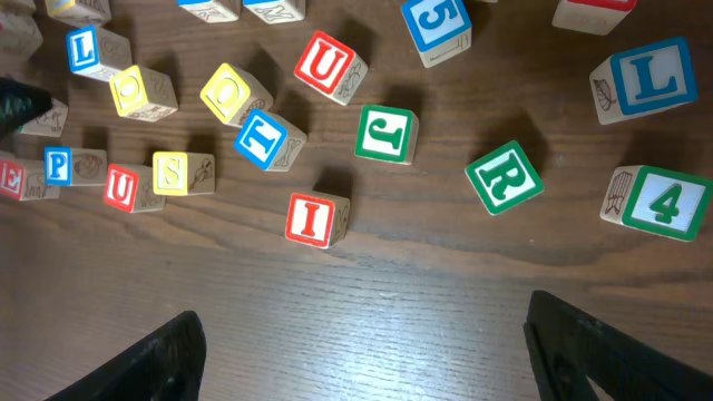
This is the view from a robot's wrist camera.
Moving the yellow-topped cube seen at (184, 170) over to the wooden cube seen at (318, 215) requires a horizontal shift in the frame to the right.
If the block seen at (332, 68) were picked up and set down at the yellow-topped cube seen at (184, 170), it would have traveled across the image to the left.
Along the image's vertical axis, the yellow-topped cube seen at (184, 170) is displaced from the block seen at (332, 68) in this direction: down.
